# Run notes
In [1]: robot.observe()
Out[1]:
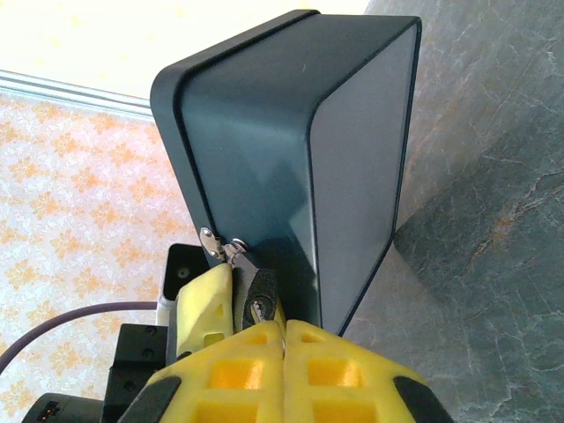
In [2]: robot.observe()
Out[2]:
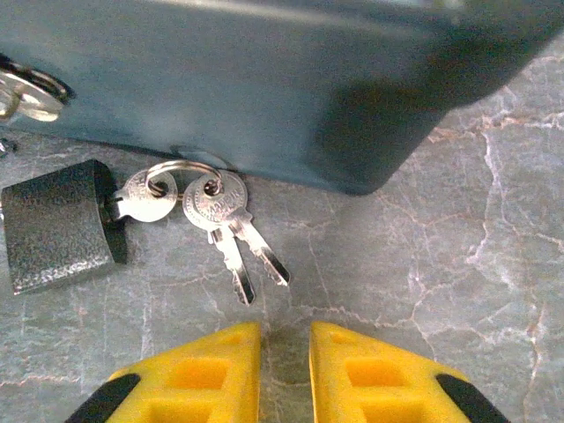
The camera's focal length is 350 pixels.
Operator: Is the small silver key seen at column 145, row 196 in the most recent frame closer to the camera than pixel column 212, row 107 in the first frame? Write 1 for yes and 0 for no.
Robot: 1
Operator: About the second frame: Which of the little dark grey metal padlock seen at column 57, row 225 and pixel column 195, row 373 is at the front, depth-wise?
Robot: Pixel column 195, row 373
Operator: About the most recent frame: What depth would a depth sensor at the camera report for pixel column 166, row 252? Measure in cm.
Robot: 10 cm
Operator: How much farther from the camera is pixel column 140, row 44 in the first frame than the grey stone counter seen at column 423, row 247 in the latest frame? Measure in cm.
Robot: 53 cm
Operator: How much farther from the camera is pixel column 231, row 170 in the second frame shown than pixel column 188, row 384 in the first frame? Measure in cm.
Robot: 4 cm
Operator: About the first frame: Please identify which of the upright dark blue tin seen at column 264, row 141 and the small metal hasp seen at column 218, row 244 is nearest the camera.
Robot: The upright dark blue tin
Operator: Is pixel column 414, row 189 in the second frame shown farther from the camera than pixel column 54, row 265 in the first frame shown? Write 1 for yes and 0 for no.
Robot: 0
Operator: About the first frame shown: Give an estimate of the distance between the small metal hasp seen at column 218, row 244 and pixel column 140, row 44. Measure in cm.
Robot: 59 cm
